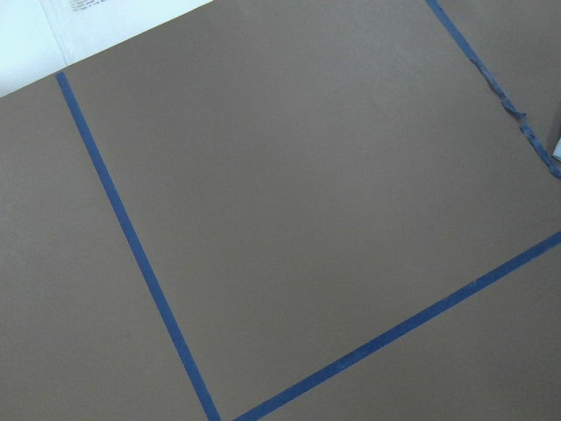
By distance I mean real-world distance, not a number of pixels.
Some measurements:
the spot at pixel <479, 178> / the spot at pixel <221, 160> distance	260 millimetres
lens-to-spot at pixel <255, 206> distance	404 millimetres
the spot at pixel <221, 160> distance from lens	415 millimetres
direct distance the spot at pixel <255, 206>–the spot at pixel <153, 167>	111 millimetres
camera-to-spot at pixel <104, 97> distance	433 millimetres
